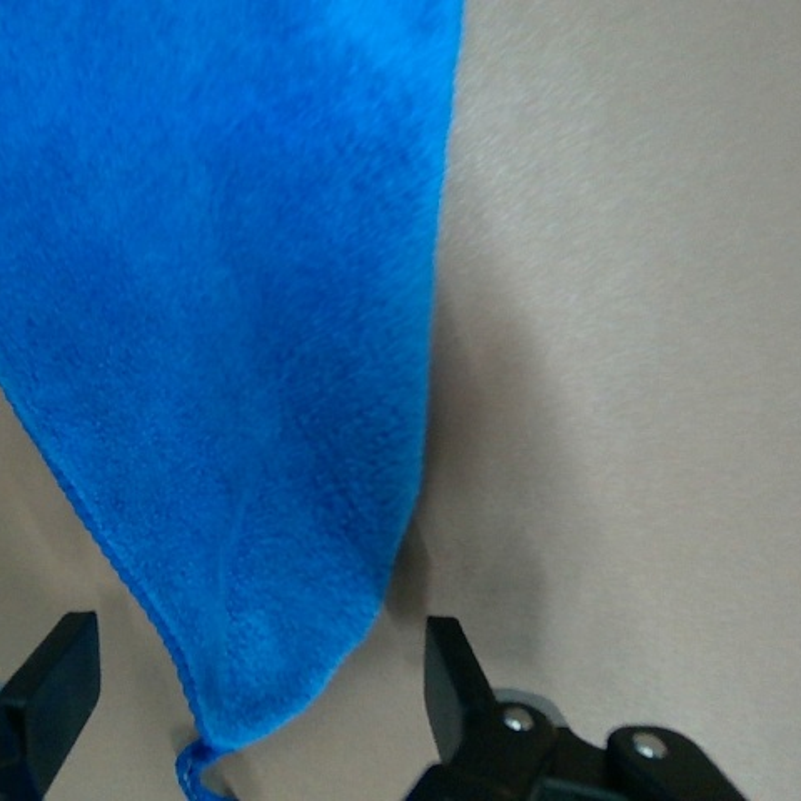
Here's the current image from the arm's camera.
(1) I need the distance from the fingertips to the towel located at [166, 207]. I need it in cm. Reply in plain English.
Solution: Around 10.7 centimeters to the towel located at [166, 207].
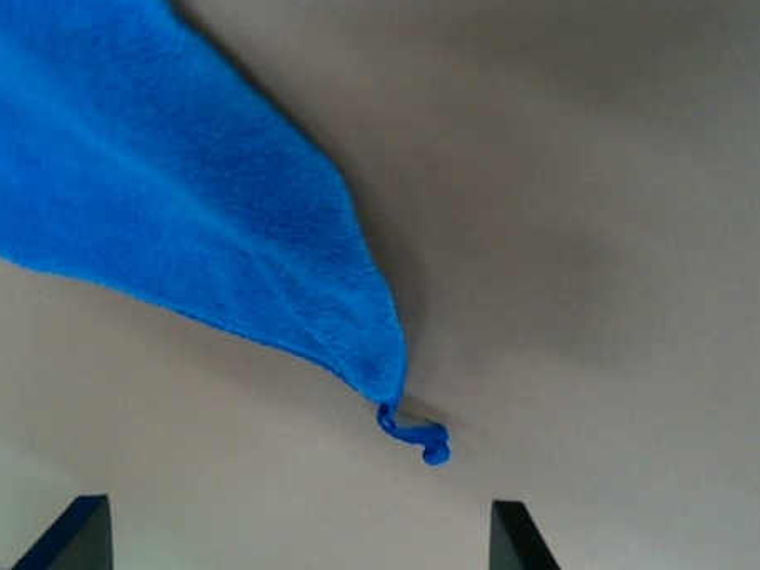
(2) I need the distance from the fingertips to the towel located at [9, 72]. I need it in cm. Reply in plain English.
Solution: Around 16.1 centimeters to the towel located at [9, 72].
